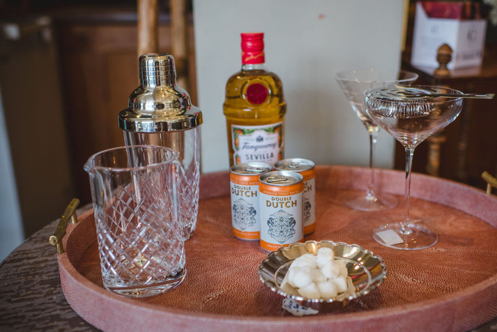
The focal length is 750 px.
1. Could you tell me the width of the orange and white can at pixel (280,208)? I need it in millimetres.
47 millimetres.
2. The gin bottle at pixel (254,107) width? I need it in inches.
3.2 inches.
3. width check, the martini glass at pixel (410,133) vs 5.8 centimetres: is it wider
Yes.
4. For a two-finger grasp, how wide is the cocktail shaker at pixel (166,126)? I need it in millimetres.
91 millimetres.
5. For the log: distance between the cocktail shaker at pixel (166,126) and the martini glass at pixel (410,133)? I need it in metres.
0.284 metres.
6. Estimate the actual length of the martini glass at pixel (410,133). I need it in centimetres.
19.0 centimetres.
